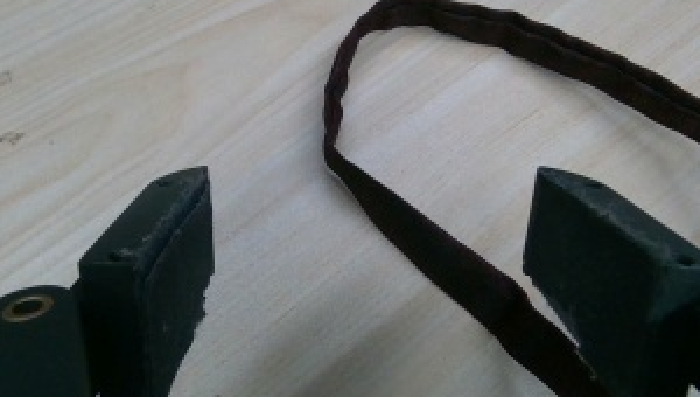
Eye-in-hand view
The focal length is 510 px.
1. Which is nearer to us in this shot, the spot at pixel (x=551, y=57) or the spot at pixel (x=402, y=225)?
The spot at pixel (x=402, y=225).
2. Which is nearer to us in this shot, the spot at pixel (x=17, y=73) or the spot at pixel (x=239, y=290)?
The spot at pixel (x=239, y=290).
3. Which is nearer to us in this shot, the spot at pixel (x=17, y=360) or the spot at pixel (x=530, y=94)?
The spot at pixel (x=17, y=360).
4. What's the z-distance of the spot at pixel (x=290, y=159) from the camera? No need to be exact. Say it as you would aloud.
One hundred fifty-seven millimetres.
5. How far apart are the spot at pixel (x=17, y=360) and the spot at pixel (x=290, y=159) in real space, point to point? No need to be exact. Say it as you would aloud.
One hundred seven millimetres.
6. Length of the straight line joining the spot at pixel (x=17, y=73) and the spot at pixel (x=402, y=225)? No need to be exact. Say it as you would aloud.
One hundred forty-three millimetres.
